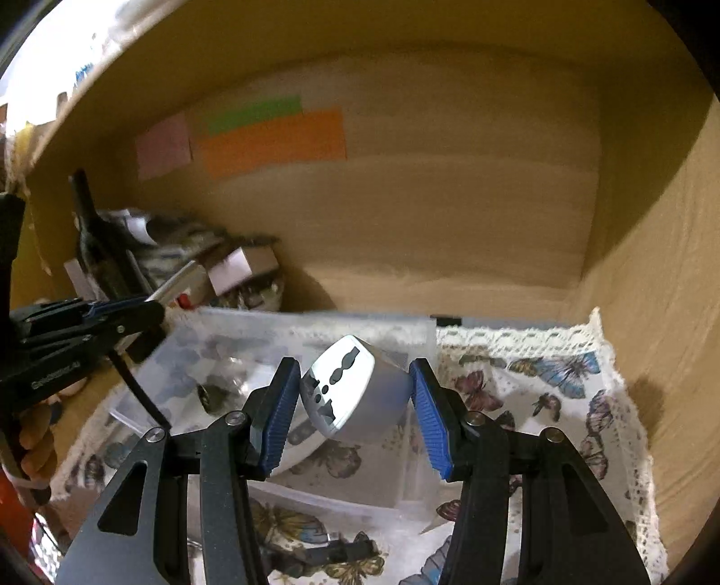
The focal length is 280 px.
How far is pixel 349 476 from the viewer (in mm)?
187

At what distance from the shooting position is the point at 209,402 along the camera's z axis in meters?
0.239

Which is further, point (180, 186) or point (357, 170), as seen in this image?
point (180, 186)

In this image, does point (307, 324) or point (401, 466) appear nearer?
point (401, 466)

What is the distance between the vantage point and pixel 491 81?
0.659ft

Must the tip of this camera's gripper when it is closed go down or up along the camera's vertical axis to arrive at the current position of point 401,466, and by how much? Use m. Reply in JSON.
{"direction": "down", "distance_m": 0.097}

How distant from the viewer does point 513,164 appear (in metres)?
0.247

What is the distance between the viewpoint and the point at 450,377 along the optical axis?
0.261 meters

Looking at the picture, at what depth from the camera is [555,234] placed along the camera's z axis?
0.271 meters

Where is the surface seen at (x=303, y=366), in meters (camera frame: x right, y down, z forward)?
(-0.054, 0.074, 0.294)

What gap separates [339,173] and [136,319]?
0.862 ft

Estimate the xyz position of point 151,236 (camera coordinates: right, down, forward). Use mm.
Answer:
(-255, -79, 280)

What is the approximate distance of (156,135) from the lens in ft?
1.022

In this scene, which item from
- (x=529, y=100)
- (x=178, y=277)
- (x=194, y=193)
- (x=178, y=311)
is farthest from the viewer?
(x=194, y=193)

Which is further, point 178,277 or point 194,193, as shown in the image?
point 194,193

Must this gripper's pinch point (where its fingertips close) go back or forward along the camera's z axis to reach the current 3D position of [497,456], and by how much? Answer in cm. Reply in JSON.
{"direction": "back", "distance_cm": 7.2}

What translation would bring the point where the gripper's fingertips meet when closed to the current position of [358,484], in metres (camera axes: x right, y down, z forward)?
(0.004, 0.107, 0.052)

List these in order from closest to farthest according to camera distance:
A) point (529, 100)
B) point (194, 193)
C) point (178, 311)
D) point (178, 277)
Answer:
point (178, 277) < point (529, 100) < point (178, 311) < point (194, 193)

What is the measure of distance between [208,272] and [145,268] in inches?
3.69

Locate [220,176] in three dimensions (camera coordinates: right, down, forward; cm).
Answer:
(-18.8, -17.4, 33.7)

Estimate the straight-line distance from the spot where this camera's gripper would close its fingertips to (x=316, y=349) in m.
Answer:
0.193

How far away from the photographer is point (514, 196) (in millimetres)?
267

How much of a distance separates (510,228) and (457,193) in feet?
0.258

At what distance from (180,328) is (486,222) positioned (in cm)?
42.9

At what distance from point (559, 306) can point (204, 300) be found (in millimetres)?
501

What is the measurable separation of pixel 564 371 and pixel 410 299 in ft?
0.732

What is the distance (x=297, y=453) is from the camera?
0.192 m
